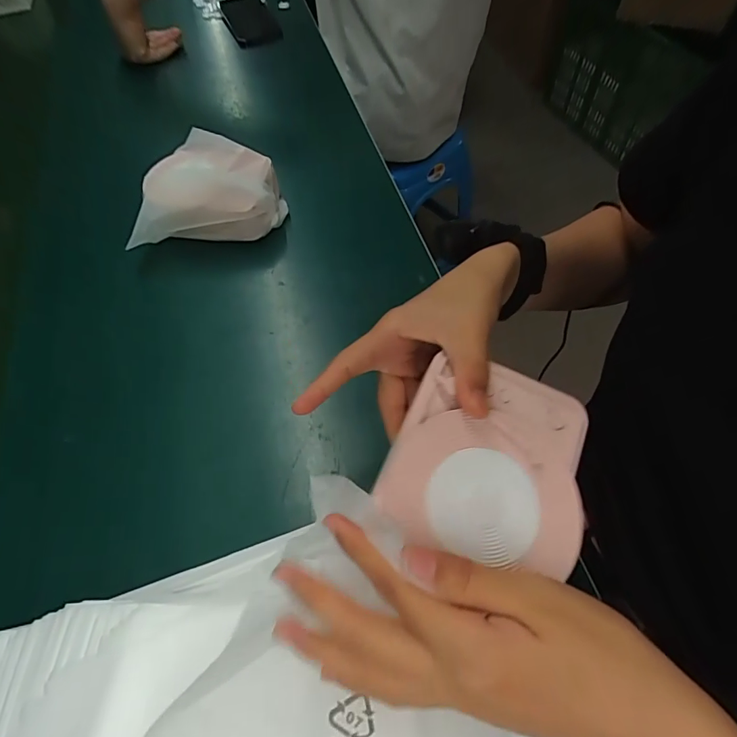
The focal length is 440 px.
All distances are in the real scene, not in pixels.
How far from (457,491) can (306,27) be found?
88.3cm

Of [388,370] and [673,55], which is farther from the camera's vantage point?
[673,55]

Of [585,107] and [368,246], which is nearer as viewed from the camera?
[368,246]

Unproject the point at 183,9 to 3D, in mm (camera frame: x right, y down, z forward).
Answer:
(-325, -631, 780)

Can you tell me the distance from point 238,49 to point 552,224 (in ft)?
6.385

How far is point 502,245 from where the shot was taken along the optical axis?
0.322 metres

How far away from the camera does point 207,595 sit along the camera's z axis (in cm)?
29.1

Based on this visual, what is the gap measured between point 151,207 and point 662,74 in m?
1.737

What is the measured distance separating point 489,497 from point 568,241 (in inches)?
9.63

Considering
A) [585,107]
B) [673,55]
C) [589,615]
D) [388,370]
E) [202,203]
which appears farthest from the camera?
[585,107]

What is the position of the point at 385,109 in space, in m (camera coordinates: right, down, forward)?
(0.032, -0.493, 0.847)

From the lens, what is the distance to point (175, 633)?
0.269m

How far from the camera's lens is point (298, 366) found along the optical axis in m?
0.427

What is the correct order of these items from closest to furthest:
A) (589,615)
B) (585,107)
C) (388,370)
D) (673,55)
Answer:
(589,615), (388,370), (673,55), (585,107)

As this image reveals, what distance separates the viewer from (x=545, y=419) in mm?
256

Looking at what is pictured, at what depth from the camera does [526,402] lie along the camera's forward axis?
25.9 centimetres

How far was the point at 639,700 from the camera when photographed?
16.4cm

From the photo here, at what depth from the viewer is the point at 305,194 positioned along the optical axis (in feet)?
1.741

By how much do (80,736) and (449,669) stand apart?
22.2 centimetres

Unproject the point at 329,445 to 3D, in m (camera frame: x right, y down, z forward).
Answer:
(-0.034, 0.067, 0.386)

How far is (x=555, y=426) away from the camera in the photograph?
25.5 cm

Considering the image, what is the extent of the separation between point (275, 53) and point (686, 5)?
1.341m

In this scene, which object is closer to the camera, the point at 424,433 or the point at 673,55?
the point at 424,433
